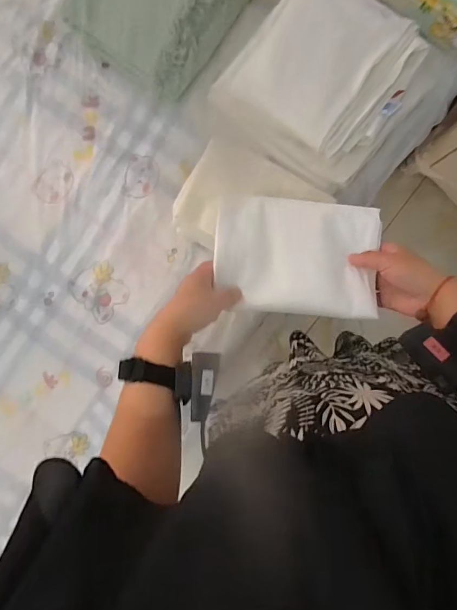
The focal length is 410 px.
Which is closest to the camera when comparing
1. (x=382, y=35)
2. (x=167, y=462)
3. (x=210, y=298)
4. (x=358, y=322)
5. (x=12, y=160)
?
(x=167, y=462)

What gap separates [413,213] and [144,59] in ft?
3.004

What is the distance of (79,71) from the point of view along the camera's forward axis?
805 millimetres

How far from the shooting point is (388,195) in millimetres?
1280

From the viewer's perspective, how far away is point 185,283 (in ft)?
1.599

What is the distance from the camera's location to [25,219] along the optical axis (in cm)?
84.0

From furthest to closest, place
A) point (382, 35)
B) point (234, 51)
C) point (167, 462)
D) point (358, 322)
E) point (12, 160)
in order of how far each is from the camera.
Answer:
point (358, 322)
point (12, 160)
point (234, 51)
point (382, 35)
point (167, 462)

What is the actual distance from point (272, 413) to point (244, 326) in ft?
1.172

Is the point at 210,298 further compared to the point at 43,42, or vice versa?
the point at 43,42

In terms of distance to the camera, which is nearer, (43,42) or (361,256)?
(361,256)

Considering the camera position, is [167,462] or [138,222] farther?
[138,222]

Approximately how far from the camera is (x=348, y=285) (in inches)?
19.73

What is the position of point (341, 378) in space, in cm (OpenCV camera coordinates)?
(13.5, 8.6, 49.3)

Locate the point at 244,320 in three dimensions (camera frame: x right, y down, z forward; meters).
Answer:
(0.032, 0.029, 0.810)

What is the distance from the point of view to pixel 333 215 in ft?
1.684

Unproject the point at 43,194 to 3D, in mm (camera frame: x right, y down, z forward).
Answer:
(-385, -232, 836)

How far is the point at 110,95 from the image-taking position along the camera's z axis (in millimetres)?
802

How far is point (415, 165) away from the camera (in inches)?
46.88

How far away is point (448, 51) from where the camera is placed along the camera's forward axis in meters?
0.688

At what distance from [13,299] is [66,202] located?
0.232 metres

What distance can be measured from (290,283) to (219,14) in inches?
22.03

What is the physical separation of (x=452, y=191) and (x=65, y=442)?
1175 mm

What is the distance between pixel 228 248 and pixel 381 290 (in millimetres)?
203
